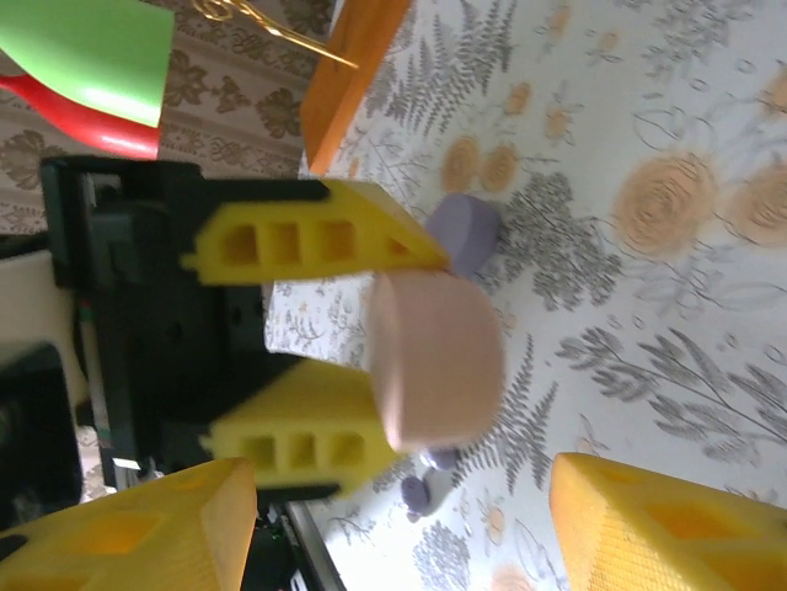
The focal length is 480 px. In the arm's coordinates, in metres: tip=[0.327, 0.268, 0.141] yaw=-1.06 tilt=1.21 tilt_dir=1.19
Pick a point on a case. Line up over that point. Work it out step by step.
Case: at (437, 363)
Where the gripper would land: (735, 473)
Error right in the picture ≈ -0.002 m
Error up in the picture ≈ 0.024 m
Picture right, in the arm's axes = (cos(yaw), sin(yaw)) = (cos(-1.06), sin(-1.06)) = (0.489, -0.872)
Picture up, in the arm's axes = (-sin(yaw), cos(yaw)) = (0.872, 0.489)
Move = error right * picture right + error up * picture up = -0.002 * (0.489, -0.872) + 0.024 * (0.872, 0.489) = (0.020, 0.013) m
Target = tip + move = (0.327, 0.268) + (0.020, 0.013) = (0.347, 0.281) m
Length of the move = sqrt(0.020^2 + 0.013^2) = 0.024 m
Already lined up (within 0.02 m)? 0.024 >= 0.02, so no
